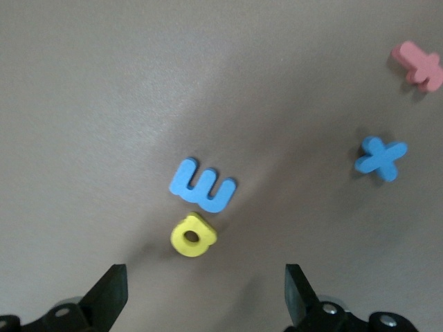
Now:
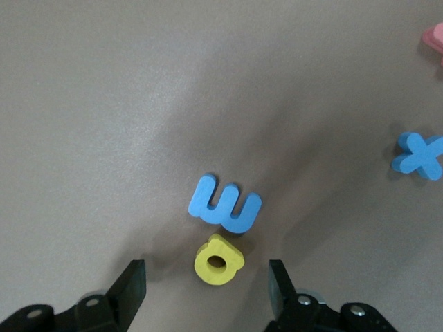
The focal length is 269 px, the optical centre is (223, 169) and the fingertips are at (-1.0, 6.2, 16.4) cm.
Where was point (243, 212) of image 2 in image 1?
[218, 195]
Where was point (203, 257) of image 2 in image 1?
[179, 231]
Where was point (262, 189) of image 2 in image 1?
[238, 176]
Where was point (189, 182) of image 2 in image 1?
[172, 164]
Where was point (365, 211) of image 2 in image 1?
[329, 204]
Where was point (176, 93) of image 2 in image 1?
[167, 82]
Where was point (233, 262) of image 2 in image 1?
[206, 238]
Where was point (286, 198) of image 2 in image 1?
[258, 185]
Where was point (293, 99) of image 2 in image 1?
[272, 97]
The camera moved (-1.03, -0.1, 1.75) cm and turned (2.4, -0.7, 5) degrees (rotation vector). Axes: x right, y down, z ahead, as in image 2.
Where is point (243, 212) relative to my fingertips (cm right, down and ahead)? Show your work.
Same point in image 1: (218, 195)
Lens distortion: small
With the camera's turn undone = (218, 195) rotated by (-2.4, 0.7, -5) degrees = (224, 207)
Shift in x = 224 - 243 = -19 px
Pixels from centre = 224 - 223 = 1 px
Depth = (focal length × move right - pixels from centre × move ahead) / shift = (269 × (-1.03) - 1 × 1.75) / (-19) = (-277.07 - 1.75) / (-19) = -278.82 / (-19) = 14.7 cm
Right of the camera = (x - centre x) × depth / focal length = (243 - 223) × 14.7 / 269 = 1.1 cm
Down from the camera = (y - centre y) × depth / focal length = (212 - 169) × 14.7 / 269 = 2.3 cm
From the fingertips = (right, down, depth) - fingertips = (1.1, 2.3, 14.7) - (-1.0, 6.2, 16.4) = (2.1, -3.9, -1.7) cm
If I closed now, would that point be between the fingertips? no
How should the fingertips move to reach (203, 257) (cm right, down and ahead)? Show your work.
Same point in image 1: (179, 231)
Lens distortion: small
With the camera's turn undone = (179, 231) rotated by (-2.4, 0.7, -5) degrees = (188, 246)
Shift in x = 188 - 203 = -15 px
Pixels from centre = 188 - 223 = -35 px
Depth = (focal length × move right - pixels from centre × move ahead) / shift = (269 × (-1.03) - (-35) × 1.75) / (-15) = (-277.07 - (-61.25)) / (-15) = -215.82 / (-15) = 14.4 cm
Right of the camera = (x - centre x) × depth / focal length = (203 - 223) × 14.4 / 269 = -1.1 cm
Down from the camera = (y - centre y) × depth / focal length = (257 - 169) × 14.4 / 269 = 4.7 cm
From the fingertips = (right, down, depth) - fingertips = (-1.1, 4.7, 14.4) - (-1.0, 6.2, 16.4) = (-0.1, -1.5, -2.0) cm
If I closed now, would that point be between the fingertips? maybe
